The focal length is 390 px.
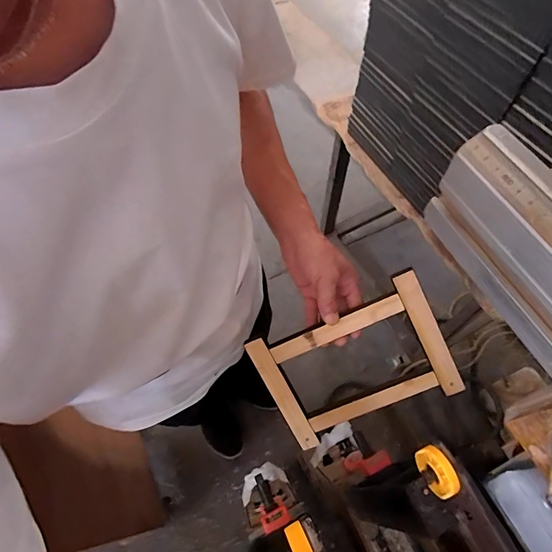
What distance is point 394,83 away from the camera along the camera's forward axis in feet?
2.752

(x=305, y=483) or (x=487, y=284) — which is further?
(x=305, y=483)

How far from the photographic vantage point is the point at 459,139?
2.405 ft

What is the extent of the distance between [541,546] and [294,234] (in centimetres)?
39.7

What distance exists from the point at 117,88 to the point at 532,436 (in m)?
0.358

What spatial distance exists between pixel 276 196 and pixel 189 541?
1183mm

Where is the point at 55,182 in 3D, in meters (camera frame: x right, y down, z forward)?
(-0.100, -0.043, 0.179)

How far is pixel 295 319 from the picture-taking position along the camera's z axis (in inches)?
64.78

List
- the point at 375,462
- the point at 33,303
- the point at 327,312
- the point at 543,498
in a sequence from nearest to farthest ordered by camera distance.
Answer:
1. the point at 33,303
2. the point at 543,498
3. the point at 327,312
4. the point at 375,462

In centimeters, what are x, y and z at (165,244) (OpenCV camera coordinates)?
(-7.6, -2.2, 26.9)

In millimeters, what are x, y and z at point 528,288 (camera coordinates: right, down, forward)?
(159, 8, 247)

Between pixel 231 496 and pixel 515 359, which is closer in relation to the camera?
pixel 231 496

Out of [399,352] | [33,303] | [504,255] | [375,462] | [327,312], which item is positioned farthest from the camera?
[399,352]

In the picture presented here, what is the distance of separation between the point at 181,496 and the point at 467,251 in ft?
4.149

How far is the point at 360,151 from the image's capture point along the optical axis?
1.060 meters

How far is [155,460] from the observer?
4.368 ft

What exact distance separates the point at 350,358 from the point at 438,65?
1081 millimetres

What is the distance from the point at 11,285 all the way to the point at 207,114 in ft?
0.530

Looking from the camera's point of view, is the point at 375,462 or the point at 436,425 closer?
the point at 375,462

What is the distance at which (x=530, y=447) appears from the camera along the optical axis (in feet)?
0.995

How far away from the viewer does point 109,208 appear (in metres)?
0.210

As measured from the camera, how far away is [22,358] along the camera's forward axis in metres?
0.208

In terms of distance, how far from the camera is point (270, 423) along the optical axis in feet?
4.471
